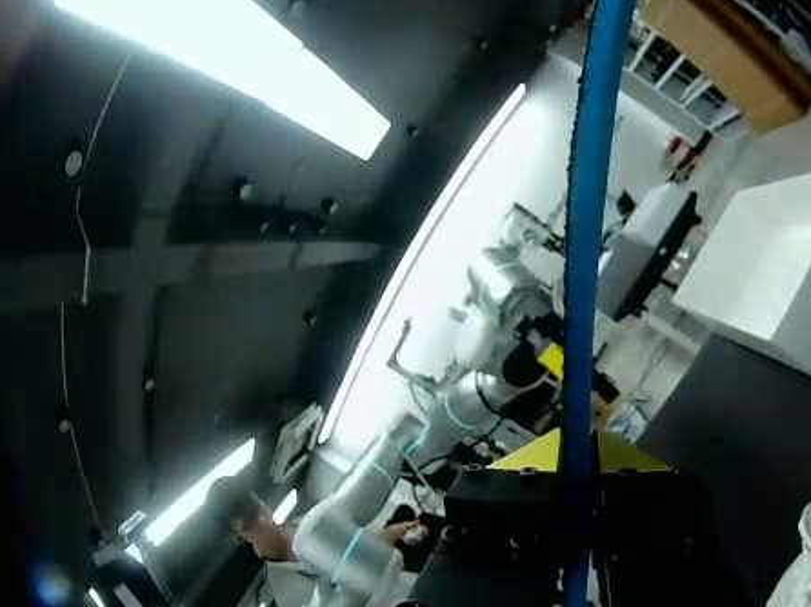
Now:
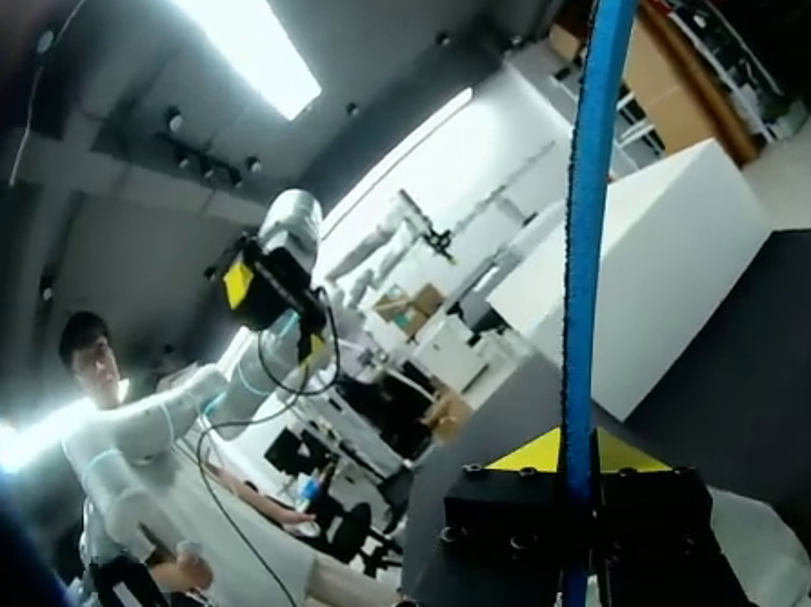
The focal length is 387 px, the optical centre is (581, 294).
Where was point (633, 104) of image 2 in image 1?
[686, 64]
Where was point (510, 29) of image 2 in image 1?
[544, 19]
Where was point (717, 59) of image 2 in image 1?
[758, 9]
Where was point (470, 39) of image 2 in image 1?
[507, 37]
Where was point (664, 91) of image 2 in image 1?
[717, 49]
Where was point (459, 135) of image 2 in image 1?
[524, 130]
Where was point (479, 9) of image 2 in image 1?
[506, 7]
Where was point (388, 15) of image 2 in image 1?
[422, 36]
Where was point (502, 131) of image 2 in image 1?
[565, 117]
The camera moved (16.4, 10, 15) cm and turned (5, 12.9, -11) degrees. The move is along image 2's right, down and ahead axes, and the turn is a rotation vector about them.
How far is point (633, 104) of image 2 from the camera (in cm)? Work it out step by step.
Same point in image 1: (686, 64)
Lens distortion: too large to triangulate
Depth ≈ 460.2 cm
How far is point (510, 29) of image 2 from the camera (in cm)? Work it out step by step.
Same point in image 1: (544, 19)
Lens distortion: too large to triangulate
Depth ≈ 431.6 cm
